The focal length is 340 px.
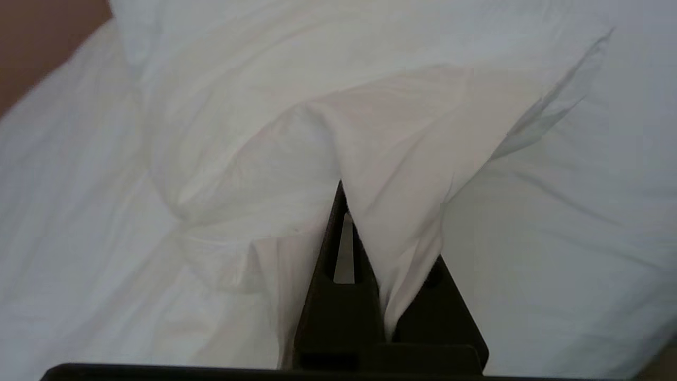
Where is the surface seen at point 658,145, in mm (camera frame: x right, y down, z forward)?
(292, -46, 315)

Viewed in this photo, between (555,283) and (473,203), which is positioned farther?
(473,203)

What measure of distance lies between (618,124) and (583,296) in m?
0.170

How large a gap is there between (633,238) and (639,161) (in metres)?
0.073

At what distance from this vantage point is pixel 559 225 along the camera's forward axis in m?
0.319

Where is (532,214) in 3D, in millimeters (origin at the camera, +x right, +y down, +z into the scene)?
(184, 18, 330)

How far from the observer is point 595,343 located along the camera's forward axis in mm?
309

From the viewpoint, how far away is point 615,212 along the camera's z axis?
0.307 meters

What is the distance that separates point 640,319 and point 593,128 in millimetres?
182

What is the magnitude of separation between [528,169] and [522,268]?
0.331 ft

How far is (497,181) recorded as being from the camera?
0.356 metres

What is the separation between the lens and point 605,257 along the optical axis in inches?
11.98

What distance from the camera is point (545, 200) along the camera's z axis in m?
0.331

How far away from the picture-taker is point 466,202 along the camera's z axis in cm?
36.1

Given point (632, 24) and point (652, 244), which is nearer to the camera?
point (652, 244)

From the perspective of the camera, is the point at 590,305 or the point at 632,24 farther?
the point at 632,24

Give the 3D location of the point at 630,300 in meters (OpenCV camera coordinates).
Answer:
(0.258, 0.093, 0.305)

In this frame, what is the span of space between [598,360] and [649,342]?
0.049 m

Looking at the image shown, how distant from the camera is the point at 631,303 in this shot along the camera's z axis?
12.05 inches

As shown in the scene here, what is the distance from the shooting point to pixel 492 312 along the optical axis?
312mm
